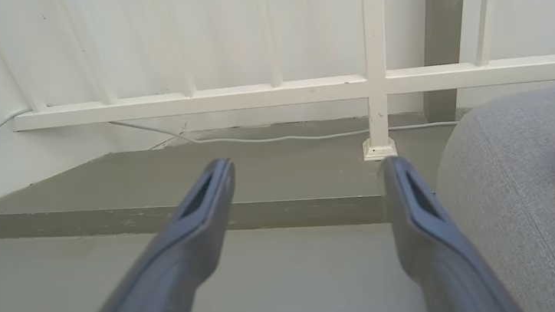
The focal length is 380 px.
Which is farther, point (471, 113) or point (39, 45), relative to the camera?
point (39, 45)

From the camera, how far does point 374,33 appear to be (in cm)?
68.3

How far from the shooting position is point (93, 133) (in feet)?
3.408

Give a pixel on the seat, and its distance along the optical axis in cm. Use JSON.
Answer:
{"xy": [540, 247], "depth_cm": 28.1}

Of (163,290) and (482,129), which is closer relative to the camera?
(163,290)

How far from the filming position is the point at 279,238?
2.531ft

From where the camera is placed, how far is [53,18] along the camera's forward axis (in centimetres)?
88.1

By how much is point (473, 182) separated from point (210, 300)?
49.1 cm

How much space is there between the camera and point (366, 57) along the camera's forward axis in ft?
2.330

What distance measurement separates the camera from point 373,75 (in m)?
0.727

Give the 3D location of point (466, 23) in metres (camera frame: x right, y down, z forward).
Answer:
(0.438, -0.307, 0.830)

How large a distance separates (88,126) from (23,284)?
41.0cm

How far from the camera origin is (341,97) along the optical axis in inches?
29.94

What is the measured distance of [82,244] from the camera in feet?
2.870

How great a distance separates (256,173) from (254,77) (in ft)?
1.026

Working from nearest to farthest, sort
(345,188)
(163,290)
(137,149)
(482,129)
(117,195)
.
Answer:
1. (163,290)
2. (482,129)
3. (345,188)
4. (117,195)
5. (137,149)

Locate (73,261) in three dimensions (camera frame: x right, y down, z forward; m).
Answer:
(-0.439, 0.226, 0.833)

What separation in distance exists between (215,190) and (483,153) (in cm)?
38.6
